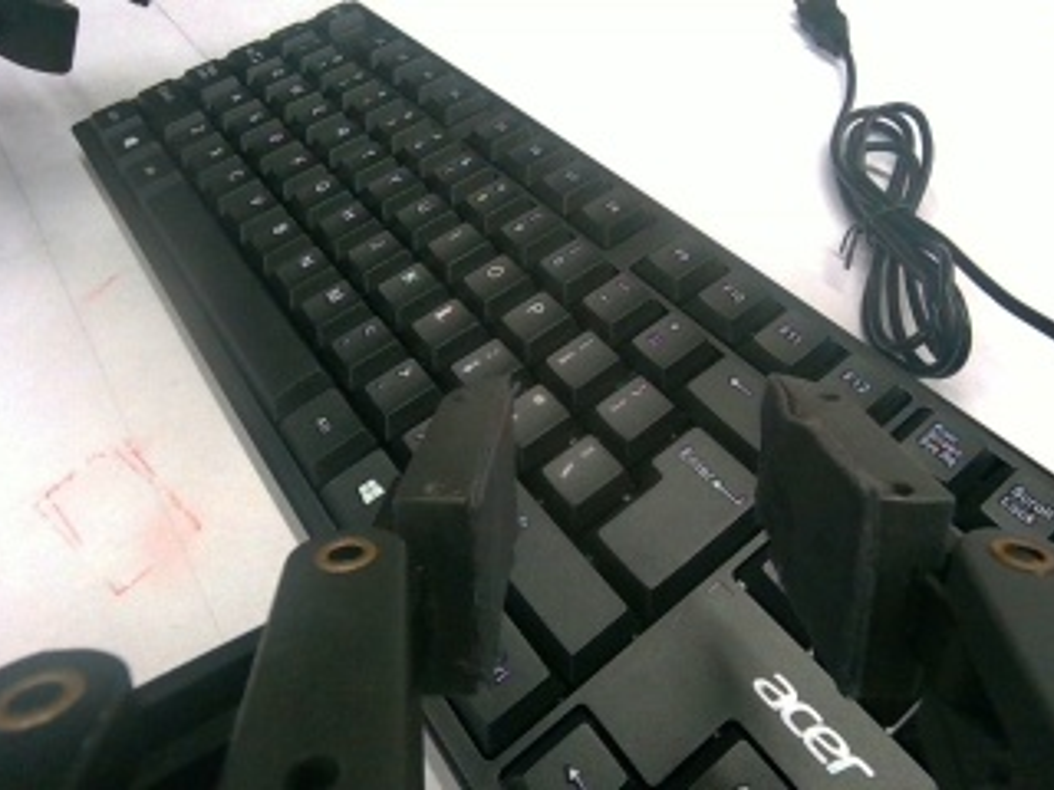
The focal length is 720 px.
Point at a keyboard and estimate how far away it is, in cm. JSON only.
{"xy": [400, 251], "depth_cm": 20.2}
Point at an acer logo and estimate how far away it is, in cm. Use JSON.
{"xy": [825, 745], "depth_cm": 12.2}
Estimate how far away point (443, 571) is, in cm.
7.5
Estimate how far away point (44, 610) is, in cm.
16.7
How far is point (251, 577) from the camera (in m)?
0.168
